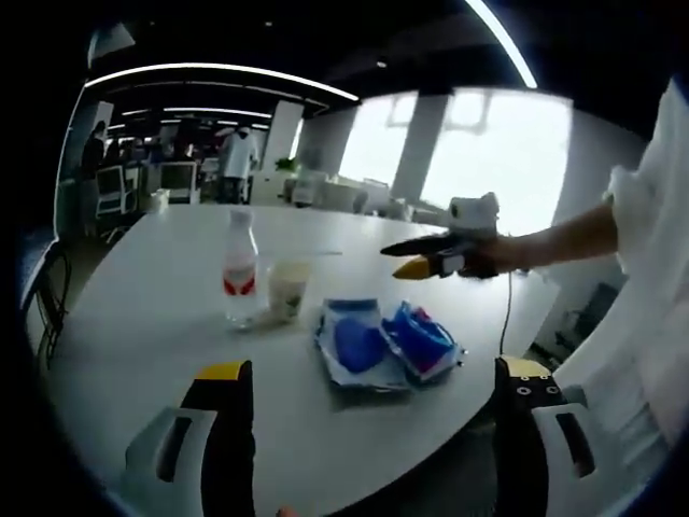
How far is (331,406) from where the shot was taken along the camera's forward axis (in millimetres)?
235

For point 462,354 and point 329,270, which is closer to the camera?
point 462,354

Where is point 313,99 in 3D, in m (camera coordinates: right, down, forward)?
(-1.287, -3.990, 4.309)

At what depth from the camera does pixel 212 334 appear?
273 mm

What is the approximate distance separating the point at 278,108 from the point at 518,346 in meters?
6.058

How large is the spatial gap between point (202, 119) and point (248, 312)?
3.492 m

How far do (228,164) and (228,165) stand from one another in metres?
0.014

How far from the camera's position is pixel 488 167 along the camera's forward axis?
2.240 m

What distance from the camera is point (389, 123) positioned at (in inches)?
132.40

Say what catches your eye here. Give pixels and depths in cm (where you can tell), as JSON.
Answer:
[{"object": "paper cup", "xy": [287, 288], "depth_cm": 32.2}, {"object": "white table", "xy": [139, 312]}, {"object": "clear water bottle", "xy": [239, 274]}]

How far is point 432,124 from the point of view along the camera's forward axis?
273.5 cm

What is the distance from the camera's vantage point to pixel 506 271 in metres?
0.338

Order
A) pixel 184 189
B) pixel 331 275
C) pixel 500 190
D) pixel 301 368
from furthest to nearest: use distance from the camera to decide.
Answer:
1. pixel 500 190
2. pixel 184 189
3. pixel 331 275
4. pixel 301 368

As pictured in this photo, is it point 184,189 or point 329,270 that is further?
point 184,189

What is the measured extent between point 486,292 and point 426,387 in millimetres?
562

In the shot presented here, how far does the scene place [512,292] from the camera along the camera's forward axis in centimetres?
82.2

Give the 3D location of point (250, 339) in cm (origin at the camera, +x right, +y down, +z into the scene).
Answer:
(-17.3, 10.9, 29.3)

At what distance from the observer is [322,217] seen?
111.3 centimetres
